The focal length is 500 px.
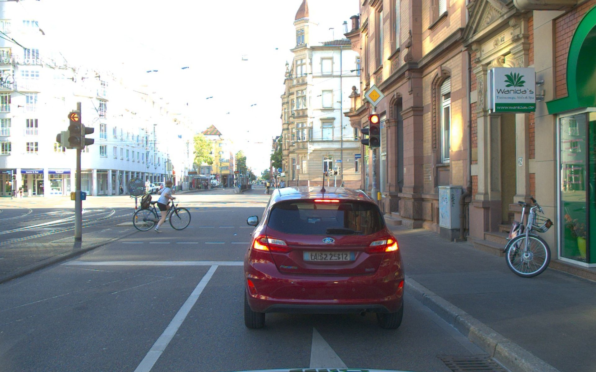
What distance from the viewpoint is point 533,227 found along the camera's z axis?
7826 mm

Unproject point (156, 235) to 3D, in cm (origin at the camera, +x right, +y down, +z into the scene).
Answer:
(-429, 146, 1468)

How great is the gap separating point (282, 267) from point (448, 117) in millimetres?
10818

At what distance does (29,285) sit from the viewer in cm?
743

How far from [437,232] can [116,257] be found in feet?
27.2

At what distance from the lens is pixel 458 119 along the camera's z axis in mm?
12504

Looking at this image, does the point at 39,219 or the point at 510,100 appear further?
the point at 39,219

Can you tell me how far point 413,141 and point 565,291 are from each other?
9.17 metres

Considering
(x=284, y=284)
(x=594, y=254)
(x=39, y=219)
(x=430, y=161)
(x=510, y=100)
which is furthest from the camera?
(x=39, y=219)

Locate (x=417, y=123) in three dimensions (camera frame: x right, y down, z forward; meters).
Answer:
(3.49, -1.72, 15.29)

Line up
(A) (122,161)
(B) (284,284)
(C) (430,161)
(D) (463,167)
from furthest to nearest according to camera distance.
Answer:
(A) (122,161) > (C) (430,161) > (D) (463,167) > (B) (284,284)

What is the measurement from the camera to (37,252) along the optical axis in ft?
33.0

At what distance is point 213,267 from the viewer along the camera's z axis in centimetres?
909

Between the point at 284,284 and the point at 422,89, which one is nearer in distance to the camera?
the point at 284,284

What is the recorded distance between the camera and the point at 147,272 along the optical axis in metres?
8.55

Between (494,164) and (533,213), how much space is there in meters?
3.15

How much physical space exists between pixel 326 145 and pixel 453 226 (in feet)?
170

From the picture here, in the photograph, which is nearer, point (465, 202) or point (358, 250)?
point (358, 250)

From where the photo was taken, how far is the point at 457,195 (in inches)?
472

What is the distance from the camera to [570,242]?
8162mm

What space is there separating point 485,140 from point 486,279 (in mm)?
4279

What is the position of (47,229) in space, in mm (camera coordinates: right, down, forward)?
(-8033, 1390, 15738)

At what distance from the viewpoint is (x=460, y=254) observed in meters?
9.97
